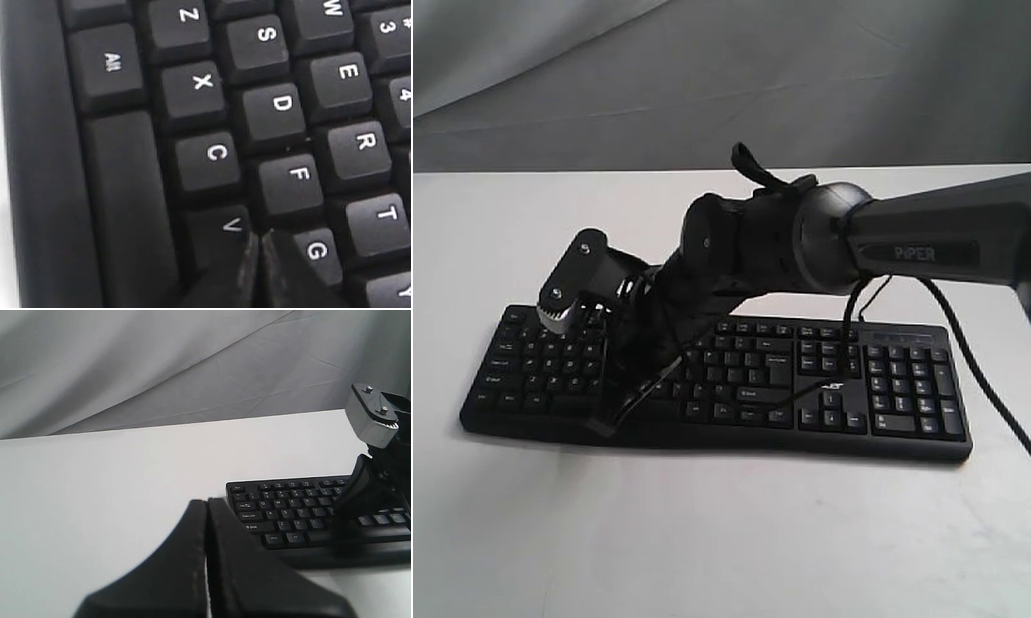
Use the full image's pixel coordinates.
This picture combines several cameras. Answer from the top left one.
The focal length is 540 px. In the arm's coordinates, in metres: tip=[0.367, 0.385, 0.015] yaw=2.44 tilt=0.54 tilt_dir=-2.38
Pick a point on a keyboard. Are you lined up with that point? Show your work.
Keyboard: pixel (341, 79)
Where the gripper would land: (255, 296)
Offset right in the image: about 0.022 m
Offset up in the image: about 0.055 m
Image right, in the arm's axes = (cos(yaw), sin(yaw)) = (cos(2.44), sin(2.44)) = (-0.764, 0.645)
Image up, in the arm's axes = (-sin(yaw), cos(yaw)) = (-0.645, -0.764)
Move = offset right * image right + offset up * image up = 0.022 * (-0.764, 0.645) + 0.055 * (-0.645, -0.764) = (-0.052, -0.028) m
New position = tip + move = (0.367, 0.385) + (-0.052, -0.028) = (0.315, 0.357) m
Length of the move = sqrt((-0.052)^2 + (-0.028)^2) = 0.059 m
Lined up (within 0.02 m)? 0.059 >= 0.02, so no
